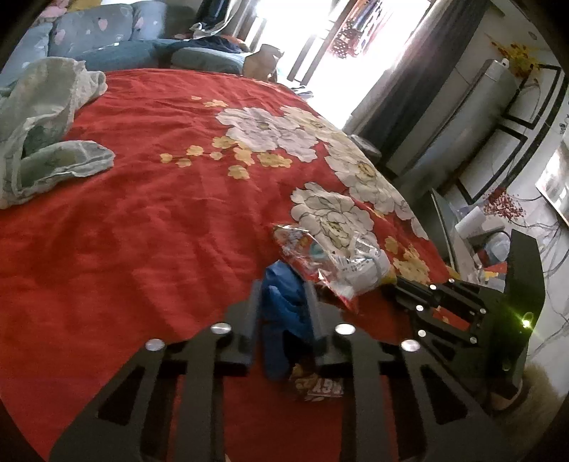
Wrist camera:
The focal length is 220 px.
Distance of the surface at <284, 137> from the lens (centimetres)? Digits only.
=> 30.6
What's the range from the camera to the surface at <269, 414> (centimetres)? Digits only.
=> 9.4
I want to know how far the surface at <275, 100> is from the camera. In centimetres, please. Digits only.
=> 41.7
